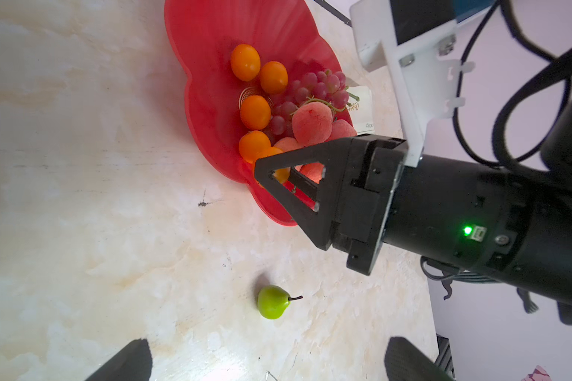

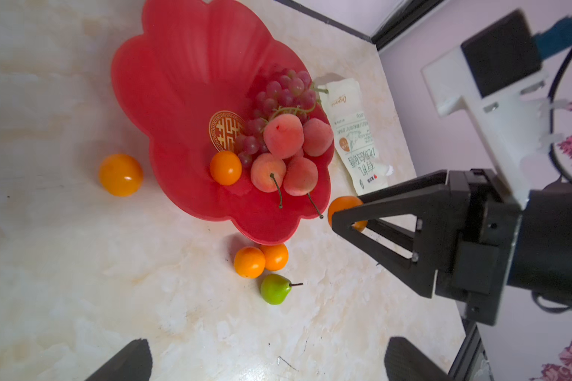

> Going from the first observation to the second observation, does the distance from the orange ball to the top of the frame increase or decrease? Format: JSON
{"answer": "increase"}
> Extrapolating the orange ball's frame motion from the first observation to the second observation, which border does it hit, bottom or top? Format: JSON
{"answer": "bottom"}
